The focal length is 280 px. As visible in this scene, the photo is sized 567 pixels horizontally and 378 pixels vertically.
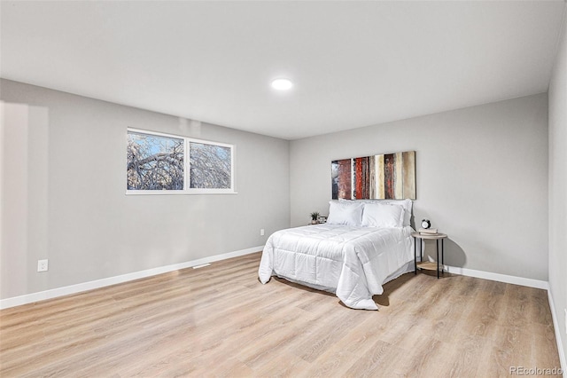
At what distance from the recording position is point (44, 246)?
311 cm

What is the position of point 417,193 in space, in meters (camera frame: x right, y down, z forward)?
(2.10, 0.08, 4.35)

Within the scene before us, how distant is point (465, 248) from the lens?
388cm

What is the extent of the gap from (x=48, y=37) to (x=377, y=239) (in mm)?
3688

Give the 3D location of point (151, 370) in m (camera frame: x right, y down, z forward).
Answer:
(-0.89, 1.21, 1.86)

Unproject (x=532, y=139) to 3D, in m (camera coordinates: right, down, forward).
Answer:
(3.06, -0.60, 3.42)

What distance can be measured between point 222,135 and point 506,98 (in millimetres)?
4190

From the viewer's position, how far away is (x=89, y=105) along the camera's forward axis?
3471 mm

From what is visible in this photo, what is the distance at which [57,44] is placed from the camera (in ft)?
7.41

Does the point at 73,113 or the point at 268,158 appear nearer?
the point at 73,113

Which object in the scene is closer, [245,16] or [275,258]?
[245,16]

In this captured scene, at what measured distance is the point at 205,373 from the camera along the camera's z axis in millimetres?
1823

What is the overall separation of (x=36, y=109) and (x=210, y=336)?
310 cm

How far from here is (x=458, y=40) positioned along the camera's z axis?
222cm

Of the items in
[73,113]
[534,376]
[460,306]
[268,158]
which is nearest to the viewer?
[534,376]

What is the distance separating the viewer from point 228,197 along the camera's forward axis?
5.05 meters

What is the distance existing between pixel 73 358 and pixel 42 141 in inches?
93.8

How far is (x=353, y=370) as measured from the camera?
1.84 metres

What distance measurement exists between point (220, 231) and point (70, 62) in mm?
3136

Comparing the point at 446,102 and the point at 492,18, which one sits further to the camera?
the point at 446,102

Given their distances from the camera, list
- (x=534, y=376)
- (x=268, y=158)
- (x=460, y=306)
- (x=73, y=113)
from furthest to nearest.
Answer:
(x=268, y=158)
(x=73, y=113)
(x=460, y=306)
(x=534, y=376)

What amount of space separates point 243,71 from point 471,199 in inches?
136

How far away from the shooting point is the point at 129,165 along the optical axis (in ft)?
12.8
